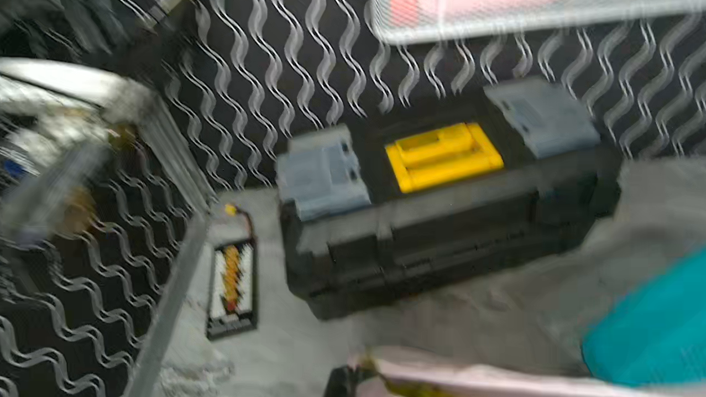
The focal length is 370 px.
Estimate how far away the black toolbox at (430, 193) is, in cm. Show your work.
Actual size: about 36.6 cm
Opposite edges: (282, 236), (606, 143)
Size in pixels = sqrt((606 - 282)^2 + (236 - 143)^2) = 337 px
Distance = focal length * actual size / size in pixels = 370 * 36.6 / 337 = 40.2 cm
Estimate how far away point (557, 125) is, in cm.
43.2
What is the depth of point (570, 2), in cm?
34.2
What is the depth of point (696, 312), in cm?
43.2
